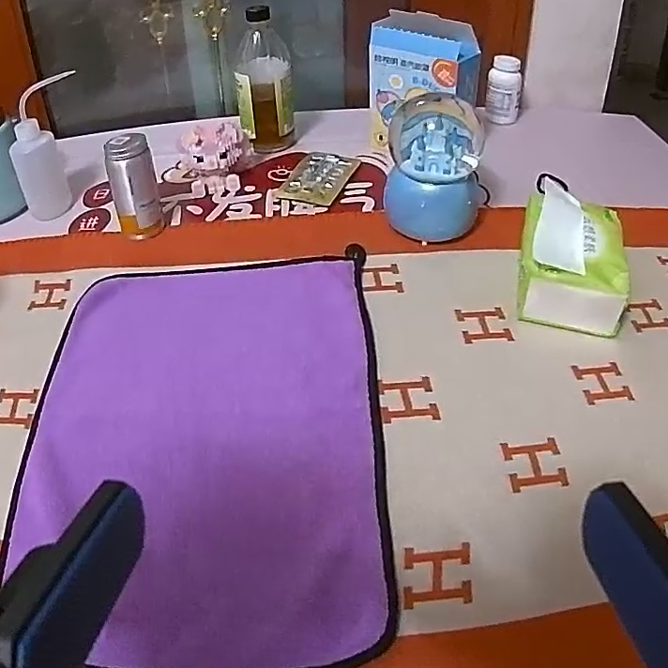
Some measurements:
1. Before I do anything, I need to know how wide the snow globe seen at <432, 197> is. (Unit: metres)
0.086
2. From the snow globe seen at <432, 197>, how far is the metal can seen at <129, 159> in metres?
0.317
